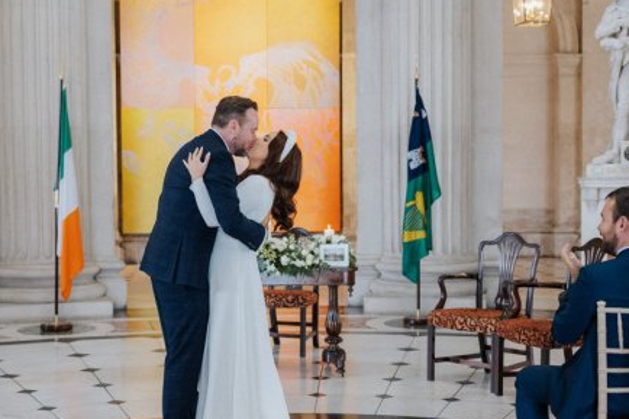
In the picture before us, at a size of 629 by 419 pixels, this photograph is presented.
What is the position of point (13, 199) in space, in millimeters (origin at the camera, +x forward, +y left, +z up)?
(10209, 2833, 95)

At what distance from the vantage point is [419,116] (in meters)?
9.83

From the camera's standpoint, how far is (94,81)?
10758 millimetres

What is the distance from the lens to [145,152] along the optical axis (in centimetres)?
1587

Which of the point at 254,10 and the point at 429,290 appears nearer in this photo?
the point at 429,290

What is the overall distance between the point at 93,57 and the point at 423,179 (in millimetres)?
3545

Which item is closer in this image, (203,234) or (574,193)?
(203,234)

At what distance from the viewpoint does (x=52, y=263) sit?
10257 millimetres

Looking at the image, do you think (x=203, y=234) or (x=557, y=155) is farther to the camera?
(x=557, y=155)

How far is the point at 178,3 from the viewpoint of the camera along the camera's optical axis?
15.9 meters

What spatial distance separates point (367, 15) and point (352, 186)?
6.13m

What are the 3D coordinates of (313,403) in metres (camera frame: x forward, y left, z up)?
(6.69, 0.00, -1.19)

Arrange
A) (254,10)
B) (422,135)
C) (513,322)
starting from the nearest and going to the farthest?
(513,322), (422,135), (254,10)

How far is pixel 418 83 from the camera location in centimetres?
1045

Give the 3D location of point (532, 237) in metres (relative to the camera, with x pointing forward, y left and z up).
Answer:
(18.13, -3.59, -0.45)

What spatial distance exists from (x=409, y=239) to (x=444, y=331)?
0.87m

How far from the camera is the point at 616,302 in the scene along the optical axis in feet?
14.0

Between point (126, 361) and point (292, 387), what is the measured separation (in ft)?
5.19

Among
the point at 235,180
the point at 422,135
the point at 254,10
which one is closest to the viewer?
the point at 235,180

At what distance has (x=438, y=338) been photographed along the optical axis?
930cm

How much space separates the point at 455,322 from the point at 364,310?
3.61 meters

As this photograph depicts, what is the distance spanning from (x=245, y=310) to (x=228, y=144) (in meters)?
0.77

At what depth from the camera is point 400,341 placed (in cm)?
909
